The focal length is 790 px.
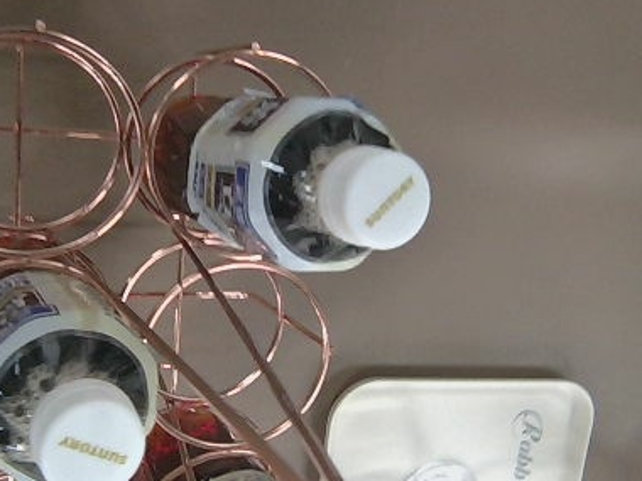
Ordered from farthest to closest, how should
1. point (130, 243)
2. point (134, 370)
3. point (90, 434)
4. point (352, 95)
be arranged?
point (352, 95), point (130, 243), point (134, 370), point (90, 434)

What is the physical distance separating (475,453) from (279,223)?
15.56 inches

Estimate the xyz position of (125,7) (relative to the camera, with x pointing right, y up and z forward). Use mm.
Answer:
(-113, 135, 452)

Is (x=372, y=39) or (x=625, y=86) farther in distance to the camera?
(x=625, y=86)

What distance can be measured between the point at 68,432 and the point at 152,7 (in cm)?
30.1

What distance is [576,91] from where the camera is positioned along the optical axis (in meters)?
0.571

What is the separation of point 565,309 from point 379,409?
0.163 meters

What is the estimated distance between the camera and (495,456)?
2.001ft

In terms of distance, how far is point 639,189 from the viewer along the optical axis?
0.606 meters

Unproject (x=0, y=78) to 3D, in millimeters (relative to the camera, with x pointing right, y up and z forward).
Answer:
(-180, 92, 435)

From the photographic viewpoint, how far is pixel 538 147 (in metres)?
0.569

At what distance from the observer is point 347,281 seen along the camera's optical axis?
53.7cm

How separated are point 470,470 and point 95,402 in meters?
0.432

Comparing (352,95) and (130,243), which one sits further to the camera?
(352,95)

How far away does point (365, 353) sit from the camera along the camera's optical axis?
554mm

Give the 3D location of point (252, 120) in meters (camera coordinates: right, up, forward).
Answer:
(-0.025, 0.044, 0.290)

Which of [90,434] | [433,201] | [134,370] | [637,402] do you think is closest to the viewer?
[90,434]

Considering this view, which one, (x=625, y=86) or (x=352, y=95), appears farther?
(x=625, y=86)

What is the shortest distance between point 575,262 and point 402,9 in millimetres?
231

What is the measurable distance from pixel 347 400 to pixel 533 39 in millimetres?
278

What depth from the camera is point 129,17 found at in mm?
454

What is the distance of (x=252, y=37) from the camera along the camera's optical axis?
1.581 feet

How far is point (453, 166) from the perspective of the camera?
0.548 meters
